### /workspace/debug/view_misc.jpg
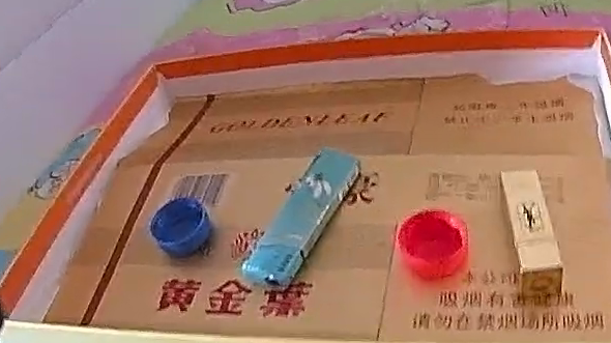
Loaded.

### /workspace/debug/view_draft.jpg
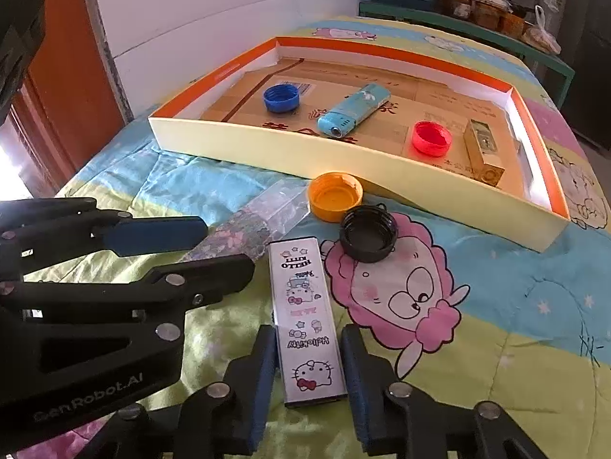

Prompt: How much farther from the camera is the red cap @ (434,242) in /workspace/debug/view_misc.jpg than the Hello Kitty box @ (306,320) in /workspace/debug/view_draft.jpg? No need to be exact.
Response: 165 mm.

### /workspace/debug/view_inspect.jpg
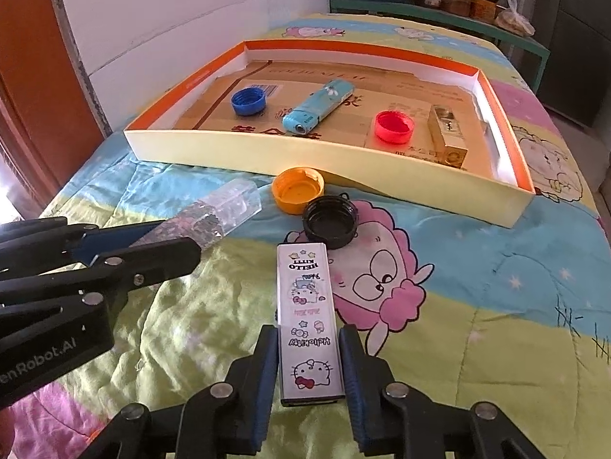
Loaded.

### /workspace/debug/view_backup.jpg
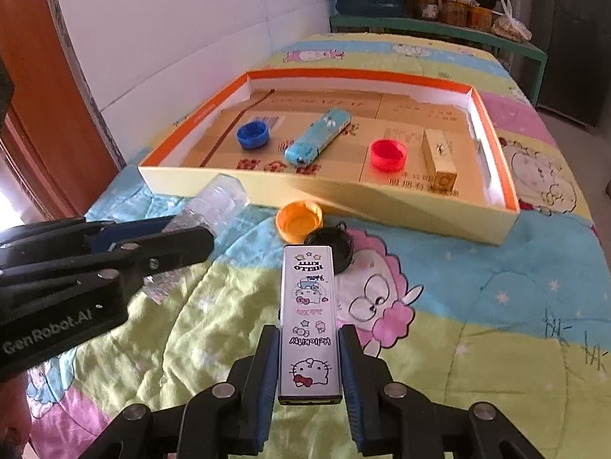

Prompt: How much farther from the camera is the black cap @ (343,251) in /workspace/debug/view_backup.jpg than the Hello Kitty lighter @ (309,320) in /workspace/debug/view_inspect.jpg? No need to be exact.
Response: 54 mm.

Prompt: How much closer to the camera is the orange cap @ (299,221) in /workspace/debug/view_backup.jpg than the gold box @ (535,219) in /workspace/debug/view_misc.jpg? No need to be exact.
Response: 67 mm.

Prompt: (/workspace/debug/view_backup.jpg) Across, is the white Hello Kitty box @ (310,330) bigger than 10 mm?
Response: Yep.

